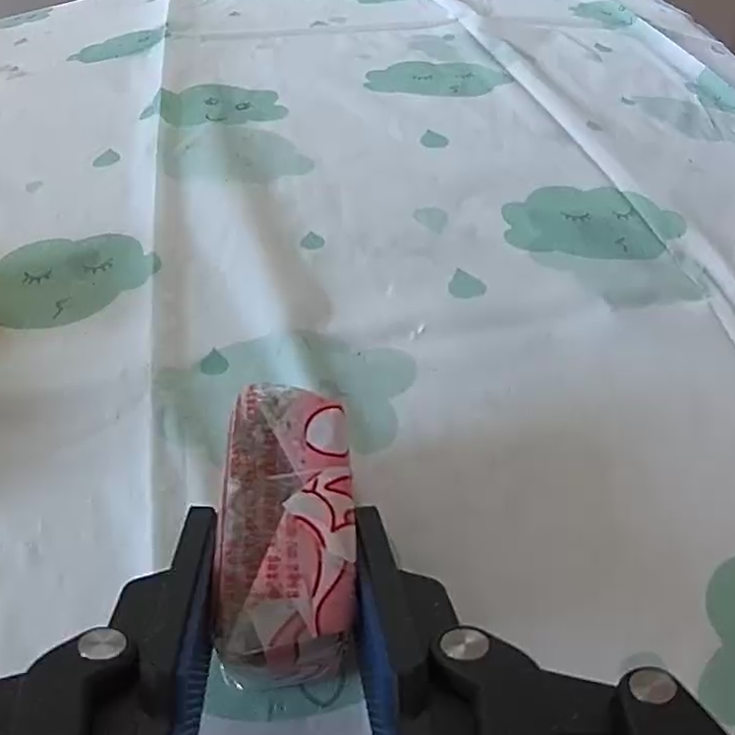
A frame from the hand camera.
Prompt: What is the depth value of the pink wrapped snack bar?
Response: 0.101 meters.

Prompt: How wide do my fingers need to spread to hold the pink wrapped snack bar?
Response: 0.023 meters.

